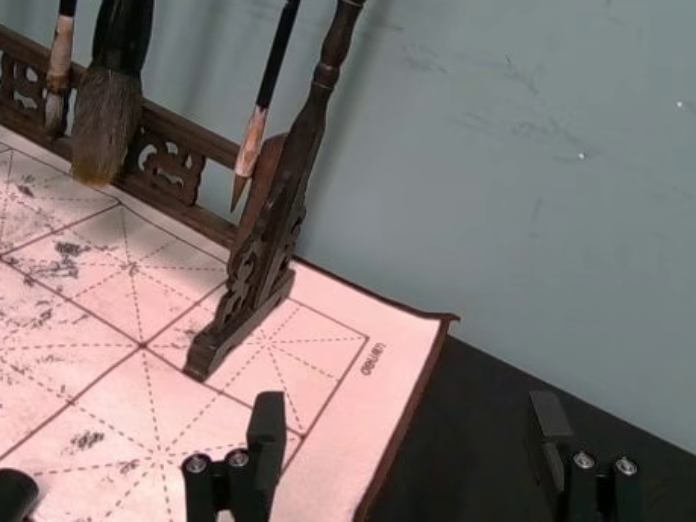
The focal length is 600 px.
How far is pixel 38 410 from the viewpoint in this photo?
10.56 inches

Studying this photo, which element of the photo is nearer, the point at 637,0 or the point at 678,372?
the point at 637,0

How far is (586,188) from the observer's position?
365 millimetres

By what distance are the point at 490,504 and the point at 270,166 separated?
200 millimetres

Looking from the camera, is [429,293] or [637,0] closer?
[637,0]

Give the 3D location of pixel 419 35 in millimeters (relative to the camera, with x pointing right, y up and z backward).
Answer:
(44, 139, -359)

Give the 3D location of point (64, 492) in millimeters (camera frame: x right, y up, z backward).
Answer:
(-110, -90, -243)

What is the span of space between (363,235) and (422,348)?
9.1 cm

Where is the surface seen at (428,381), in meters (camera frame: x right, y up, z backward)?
(0.048, -0.072, -0.361)

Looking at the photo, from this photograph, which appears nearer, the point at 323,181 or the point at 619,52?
the point at 619,52

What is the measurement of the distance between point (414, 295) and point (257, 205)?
0.162 metres

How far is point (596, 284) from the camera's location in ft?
1.270

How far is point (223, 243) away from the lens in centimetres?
32.8

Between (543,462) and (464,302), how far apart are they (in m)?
0.280

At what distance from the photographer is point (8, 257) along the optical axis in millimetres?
337

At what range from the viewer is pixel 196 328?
1.122 feet

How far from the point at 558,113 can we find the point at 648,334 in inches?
6.34

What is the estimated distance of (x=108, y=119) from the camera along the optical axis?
0.971 feet

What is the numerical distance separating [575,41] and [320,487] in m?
0.278

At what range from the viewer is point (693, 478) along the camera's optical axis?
0.375 metres

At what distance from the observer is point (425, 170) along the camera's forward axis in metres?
0.392
